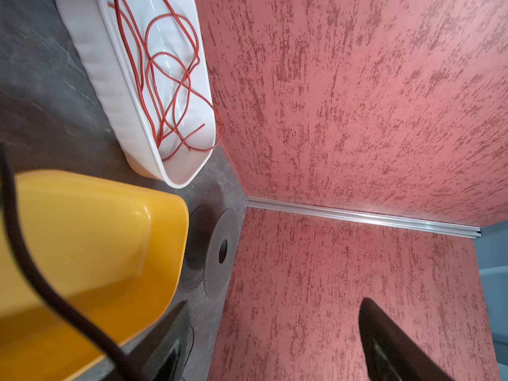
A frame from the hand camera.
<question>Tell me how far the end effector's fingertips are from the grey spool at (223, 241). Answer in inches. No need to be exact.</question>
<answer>17</answer>
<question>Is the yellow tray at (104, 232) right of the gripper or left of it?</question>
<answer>left</answer>
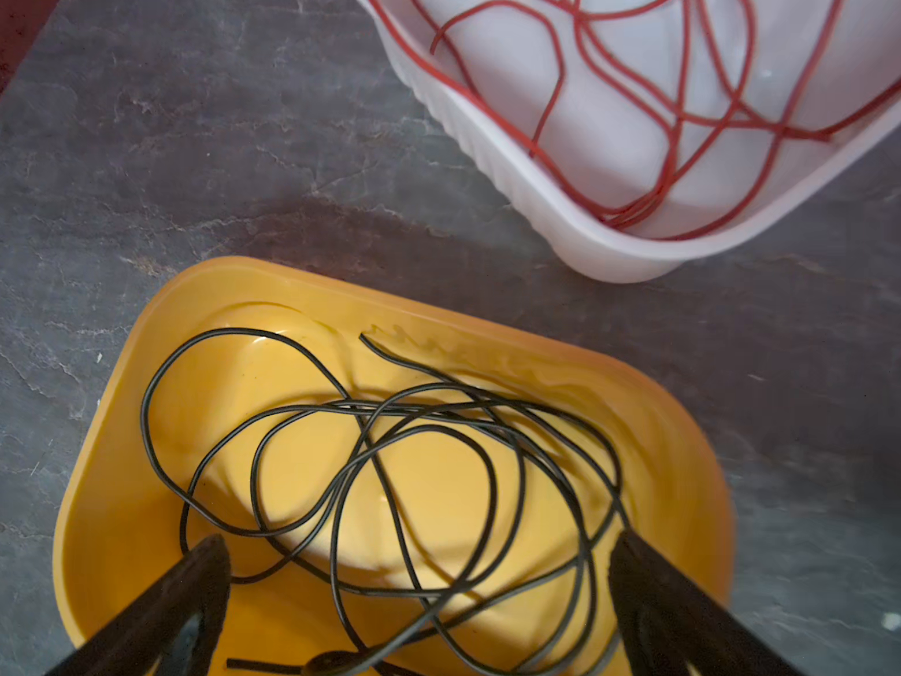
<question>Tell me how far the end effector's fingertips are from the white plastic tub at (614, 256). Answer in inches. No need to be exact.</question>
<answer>5</answer>
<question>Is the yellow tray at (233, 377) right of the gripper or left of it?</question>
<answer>left</answer>
